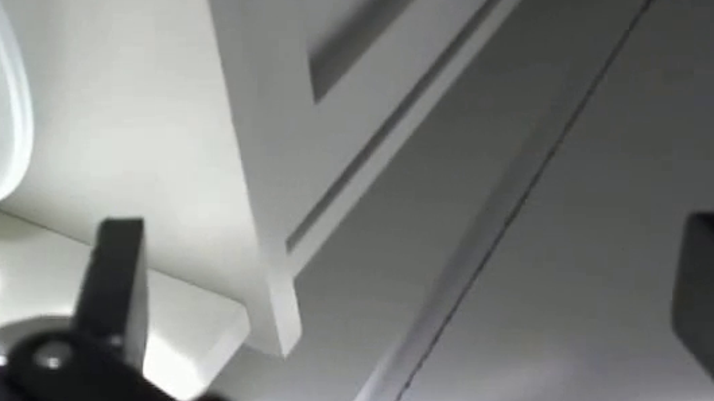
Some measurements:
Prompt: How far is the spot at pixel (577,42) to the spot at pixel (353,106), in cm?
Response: Approximately 48.8 cm.

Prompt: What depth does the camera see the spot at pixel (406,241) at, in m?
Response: Approximately 0.649 m.

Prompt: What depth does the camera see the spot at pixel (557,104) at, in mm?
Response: Approximately 746 mm.

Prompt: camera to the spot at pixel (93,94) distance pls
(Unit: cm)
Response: Approximately 27.8 cm.

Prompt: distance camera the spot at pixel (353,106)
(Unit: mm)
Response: Approximately 357 mm.

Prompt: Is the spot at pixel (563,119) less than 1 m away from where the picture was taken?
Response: Yes.

